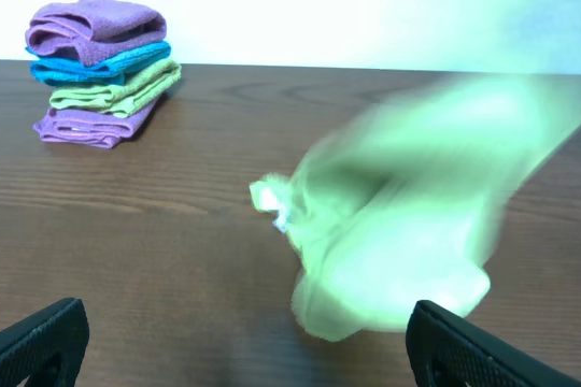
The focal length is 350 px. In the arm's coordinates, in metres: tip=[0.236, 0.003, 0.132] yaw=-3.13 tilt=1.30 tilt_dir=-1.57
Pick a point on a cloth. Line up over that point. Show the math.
Cloth: at (87, 30)
Going straight down, the gripper lands: below the image
Offset right in the image ~ -0.163 m
Offset up in the image ~ 0.336 m
Image right, in the arm's axes = (cos(yaw), sin(yaw)) = (cos(-3.13), sin(-3.13)) = (-1.000, -0.012)
Image up, in the arm's axes = (-sin(yaw), cos(yaw)) = (0.012, -1.000)
Move = offset right * image right + offset up * image up = -0.163 * (-1.000, -0.012) + 0.336 * (0.012, -1.000) = (0.167, -0.334) m
Target = tip + move = (0.236, 0.003) + (0.167, -0.334) = (0.403, -0.331) m
Distance to move = sqrt(0.167**2 + (-0.334)**2) = 0.373 m
Lined up before the move (within 0.02 m)? 0.373 >= 0.02, so no
